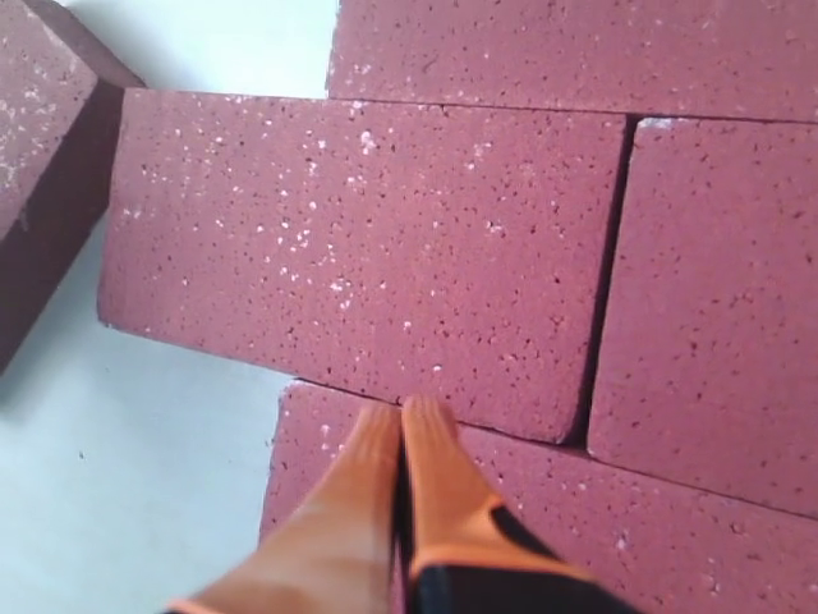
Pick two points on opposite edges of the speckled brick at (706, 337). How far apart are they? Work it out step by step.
Actual size ≈ 11.8 cm
Edges: (703, 486), (711, 122)
Size in the image = √((711 - 703)² + (486 - 122)²) = 364 px
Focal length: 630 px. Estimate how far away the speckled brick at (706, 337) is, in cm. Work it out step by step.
Depth = focal length × actual size / size in the image = 630 × 11.8 / 364 = 20.4 cm
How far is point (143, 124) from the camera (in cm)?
30.5
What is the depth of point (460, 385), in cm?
23.7
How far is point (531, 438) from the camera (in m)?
0.226
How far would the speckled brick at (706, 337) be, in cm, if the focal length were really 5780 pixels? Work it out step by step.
Depth = focal length × actual size / size in the image = 5780 × 11.8 / 364 = 187.4 cm
